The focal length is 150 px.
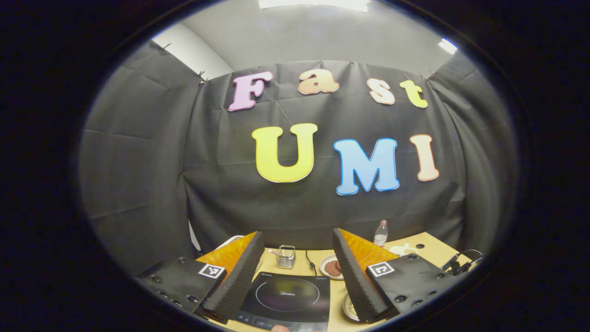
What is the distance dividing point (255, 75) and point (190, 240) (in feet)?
4.48

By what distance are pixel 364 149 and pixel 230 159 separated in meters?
0.75

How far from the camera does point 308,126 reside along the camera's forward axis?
2.496ft

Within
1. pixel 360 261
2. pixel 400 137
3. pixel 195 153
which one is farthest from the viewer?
pixel 195 153

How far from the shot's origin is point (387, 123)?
70.0cm

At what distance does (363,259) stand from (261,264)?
0.73 meters

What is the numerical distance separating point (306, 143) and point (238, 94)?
0.64m

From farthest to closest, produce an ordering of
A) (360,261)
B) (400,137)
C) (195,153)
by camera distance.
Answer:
(195,153) → (400,137) → (360,261)

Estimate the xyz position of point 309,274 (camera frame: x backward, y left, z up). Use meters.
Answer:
(-0.491, -0.067, -0.544)

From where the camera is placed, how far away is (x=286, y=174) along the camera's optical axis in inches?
29.58

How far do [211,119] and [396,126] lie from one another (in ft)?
3.91

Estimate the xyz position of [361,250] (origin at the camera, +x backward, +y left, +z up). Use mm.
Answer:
(-91, -53, -75)

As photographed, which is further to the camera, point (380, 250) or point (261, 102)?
point (261, 102)

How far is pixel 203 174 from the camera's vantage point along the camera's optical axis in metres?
0.80

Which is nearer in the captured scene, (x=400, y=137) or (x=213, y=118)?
(x=400, y=137)

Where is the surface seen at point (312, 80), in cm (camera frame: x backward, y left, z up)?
(-81.6, -12.1, 66.1)

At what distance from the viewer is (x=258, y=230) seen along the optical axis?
0.76 meters

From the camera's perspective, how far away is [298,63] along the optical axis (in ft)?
2.75

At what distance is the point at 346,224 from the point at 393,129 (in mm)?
663

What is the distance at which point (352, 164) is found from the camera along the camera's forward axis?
0.71m

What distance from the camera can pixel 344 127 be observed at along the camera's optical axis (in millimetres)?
742

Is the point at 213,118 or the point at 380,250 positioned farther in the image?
the point at 213,118

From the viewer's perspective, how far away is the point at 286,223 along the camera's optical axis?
0.74 m
